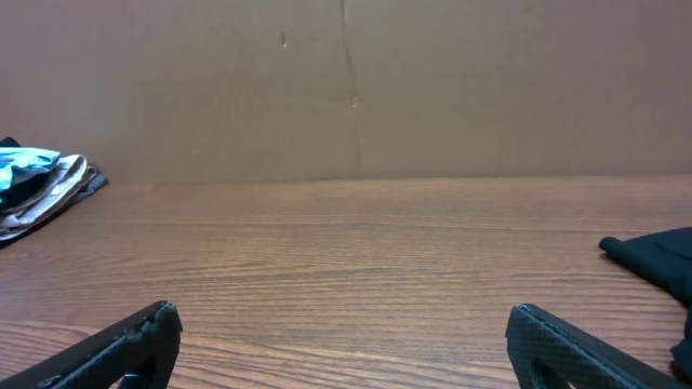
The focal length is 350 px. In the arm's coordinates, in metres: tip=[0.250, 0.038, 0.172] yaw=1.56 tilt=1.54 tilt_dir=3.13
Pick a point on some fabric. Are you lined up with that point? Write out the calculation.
Fabric: pixel (654, 254)
Going straight down, the gripper lands: below the picture
Gap right in the picture ≈ 0.305 m
Gap up in the picture ≈ 0.225 m
Picture right, in the arm's axes = (cos(yaw), sin(yaw)) = (cos(1.56), sin(1.56)) = (0.011, 1.000)
Picture up, in the arm's axes = (-sin(yaw), cos(yaw)) = (-1.000, 0.011)
Move = gap right * picture right + gap up * picture up = 0.305 * (0.011, 1.000) + 0.225 * (-1.000, 0.011) = (-0.222, 0.307) m
Target = tip + move = (0.250, 0.038) + (-0.222, 0.307) = (0.028, 0.345) m
Length of the move = sqrt((-0.222)^2 + 0.307^2) = 0.379 m
Lined up (within 0.02 m)? 0.379 >= 0.02, so no
